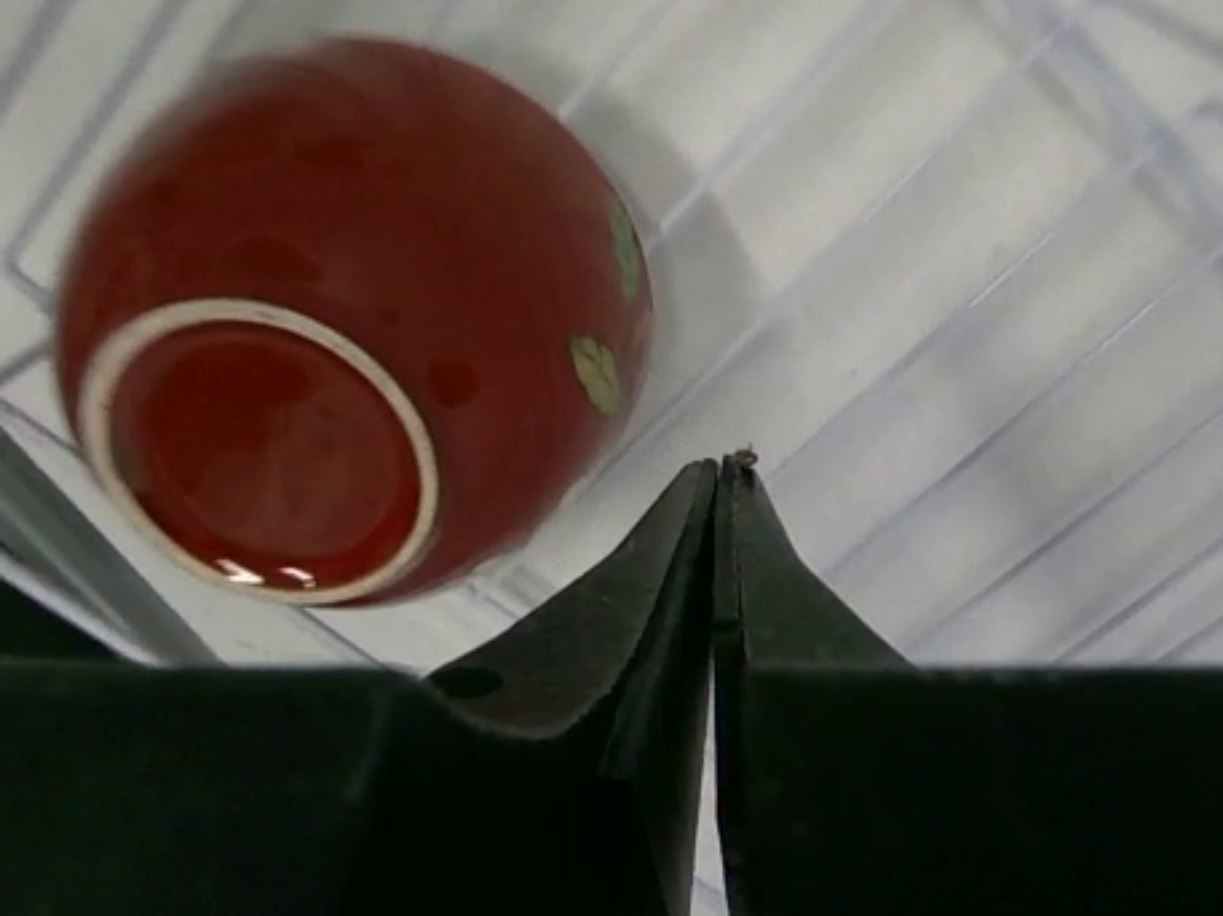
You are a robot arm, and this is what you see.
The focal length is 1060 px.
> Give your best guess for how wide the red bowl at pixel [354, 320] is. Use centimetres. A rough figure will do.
9 cm
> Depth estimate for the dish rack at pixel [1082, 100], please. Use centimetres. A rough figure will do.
23 cm
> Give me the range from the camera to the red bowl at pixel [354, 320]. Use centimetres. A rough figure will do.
17 cm
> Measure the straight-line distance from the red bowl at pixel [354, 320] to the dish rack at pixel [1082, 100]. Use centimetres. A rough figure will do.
16 cm
